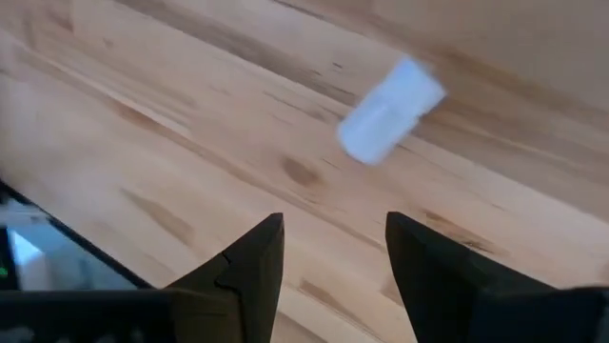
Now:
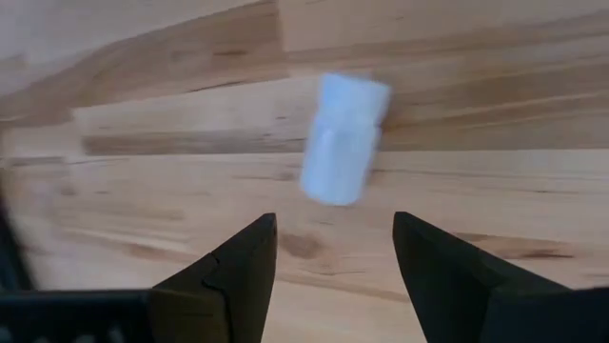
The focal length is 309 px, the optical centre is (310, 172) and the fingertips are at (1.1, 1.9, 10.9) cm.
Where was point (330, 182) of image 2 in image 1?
[365, 143]
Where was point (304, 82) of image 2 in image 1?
[375, 48]
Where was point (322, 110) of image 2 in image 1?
[386, 86]
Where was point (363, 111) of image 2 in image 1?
[417, 105]
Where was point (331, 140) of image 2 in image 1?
[382, 114]
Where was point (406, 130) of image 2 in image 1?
[436, 126]
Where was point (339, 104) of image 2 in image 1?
[405, 90]
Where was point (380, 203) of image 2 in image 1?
[389, 171]
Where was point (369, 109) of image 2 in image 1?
[422, 104]
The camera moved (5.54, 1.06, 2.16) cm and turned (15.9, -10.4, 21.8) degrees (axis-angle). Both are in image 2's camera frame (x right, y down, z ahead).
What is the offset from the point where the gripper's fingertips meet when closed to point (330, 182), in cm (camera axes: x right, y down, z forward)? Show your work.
In image 1: (365, 143)
Lens distortion: small
Without the rotation = (365, 143) rotated by (-15.9, 10.4, -21.8) degrees = (426, 198)
Parallax in x = 426 - 330 = 96 px
Pixels from centre = 426 - 310 = 116 px
Depth = (focal length · move right - pixels from centre · move ahead) / parallax = (309 · 5.54 - 116 · 2.16) / 96 = (1711.86 - 250.56) / 96 = 1461.3 / 96 = 15.2 cm
Right of the camera = (x - centre x) · depth / focal length = (330 - 310) · 15.2 / 309 = 1.0 cm
Down from the camera = (y - centre y) · depth / focal length = (182 - 172) · 15.2 / 309 = 0.5 cm
From the fingertips = (right, down, depth) - fingertips = (1.0, 0.5, 15.2) - (1.1, 1.9, 10.9) = (-0.1, -1.4, 4.3) cm
Is that point where the fingertips would close? no
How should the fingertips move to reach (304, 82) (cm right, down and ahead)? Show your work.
In image 1: (375, 48)
Lens distortion: small
Without the rotation = (375, 48) rotated by (-15.9, 10.4, -21.8) degrees = (394, 110)
Parallax in x = 394 - 304 = 90 px
Pixels from centre = 394 - 310 = 84 px
Depth = (focal length · move right - pixels from centre · move ahead) / parallax = (309 · 5.54 - 84 · 2.16) / 90 = (1711.86 - 181.44) / 90 = 1530.42 / 90 = 17.0 cm
Right of the camera = (x - centre x) · depth / focal length = (304 - 310) · 17.0 / 309 = -0.3 cm
Down from the camera = (y - centre y) · depth / focal length = (82 - 172) · 17.0 / 309 = -5.0 cm
From the fingertips = (right, down, depth) - fingertips = (-0.3, -5.0, 17.0) - (1.1, 1.9, 10.9) = (-1.4, -6.9, 6.1) cm
Is that point where the fingertips would close? no
